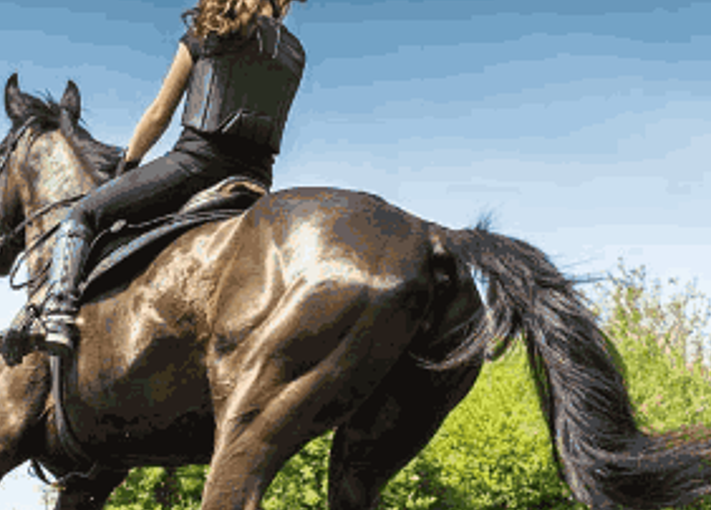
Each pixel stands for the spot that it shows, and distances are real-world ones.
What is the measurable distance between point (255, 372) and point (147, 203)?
1.13 metres

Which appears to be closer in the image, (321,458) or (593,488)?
(593,488)

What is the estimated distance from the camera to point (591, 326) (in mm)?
5909

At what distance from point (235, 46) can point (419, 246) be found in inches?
47.6

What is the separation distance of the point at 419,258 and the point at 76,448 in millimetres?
1797

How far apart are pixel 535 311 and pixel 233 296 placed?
1240mm

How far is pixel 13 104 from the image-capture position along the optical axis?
7.53m

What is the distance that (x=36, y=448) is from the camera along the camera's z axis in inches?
249

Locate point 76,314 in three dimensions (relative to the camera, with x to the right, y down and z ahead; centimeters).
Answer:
(-119, 26, 604)

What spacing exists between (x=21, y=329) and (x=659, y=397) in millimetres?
15330

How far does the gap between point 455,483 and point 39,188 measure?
1128 centimetres

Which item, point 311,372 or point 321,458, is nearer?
point 311,372

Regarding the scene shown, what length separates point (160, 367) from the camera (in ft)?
19.1

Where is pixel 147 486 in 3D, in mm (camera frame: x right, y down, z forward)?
(-2515, 2790, 16901)

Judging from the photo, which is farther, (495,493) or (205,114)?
(495,493)

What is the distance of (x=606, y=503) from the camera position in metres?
5.70

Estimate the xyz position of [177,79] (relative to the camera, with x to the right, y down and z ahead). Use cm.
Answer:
(-79, -77, 631)

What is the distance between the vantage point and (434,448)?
18.0m

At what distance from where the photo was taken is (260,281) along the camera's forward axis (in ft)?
18.2

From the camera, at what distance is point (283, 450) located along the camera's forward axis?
5426mm

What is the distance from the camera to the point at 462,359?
5.67 m
